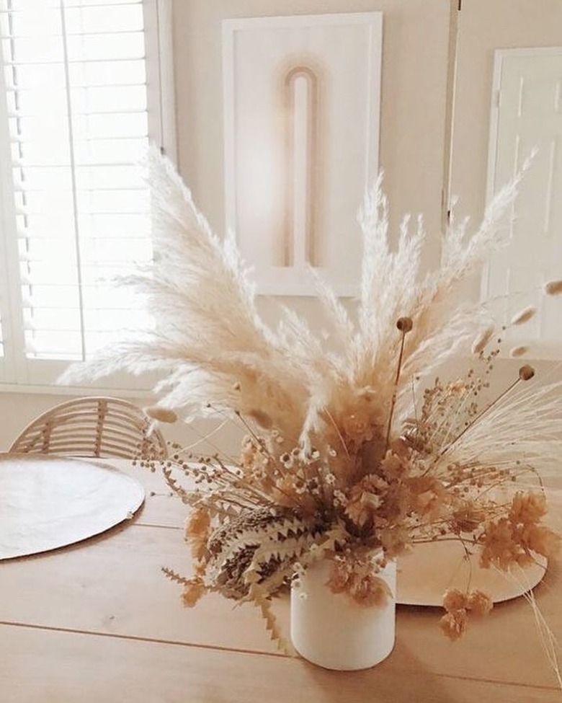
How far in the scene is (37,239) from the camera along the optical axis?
9.19ft

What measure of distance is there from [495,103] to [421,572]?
170cm

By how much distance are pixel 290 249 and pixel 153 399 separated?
754 mm

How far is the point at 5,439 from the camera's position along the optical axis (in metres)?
3.02

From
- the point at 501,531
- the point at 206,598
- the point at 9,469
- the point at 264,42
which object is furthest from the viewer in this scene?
the point at 264,42

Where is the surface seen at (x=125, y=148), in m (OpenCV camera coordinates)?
(-0.54, -0.70, 2.67)

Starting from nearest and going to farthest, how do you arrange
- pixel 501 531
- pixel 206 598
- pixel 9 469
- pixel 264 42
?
pixel 501 531, pixel 206 598, pixel 9 469, pixel 264 42

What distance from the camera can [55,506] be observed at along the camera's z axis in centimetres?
155

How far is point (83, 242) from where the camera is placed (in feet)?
9.02

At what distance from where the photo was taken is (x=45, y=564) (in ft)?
4.37

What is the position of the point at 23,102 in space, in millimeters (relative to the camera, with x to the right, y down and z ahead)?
(-899, -868, 2707)

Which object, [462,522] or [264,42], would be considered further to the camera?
[264,42]

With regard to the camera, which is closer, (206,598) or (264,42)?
(206,598)

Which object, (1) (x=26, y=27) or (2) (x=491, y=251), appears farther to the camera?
(1) (x=26, y=27)

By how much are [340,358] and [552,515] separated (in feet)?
2.46

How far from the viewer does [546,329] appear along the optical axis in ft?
8.36

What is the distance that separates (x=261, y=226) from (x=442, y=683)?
1872 mm

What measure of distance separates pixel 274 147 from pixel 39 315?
107 centimetres

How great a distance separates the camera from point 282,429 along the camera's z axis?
0.99 meters

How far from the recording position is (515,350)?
1.00 meters

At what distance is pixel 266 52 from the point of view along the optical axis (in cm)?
252

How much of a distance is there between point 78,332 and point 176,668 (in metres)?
1.95

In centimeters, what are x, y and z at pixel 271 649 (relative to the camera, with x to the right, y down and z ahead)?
(-1, 42, 109)
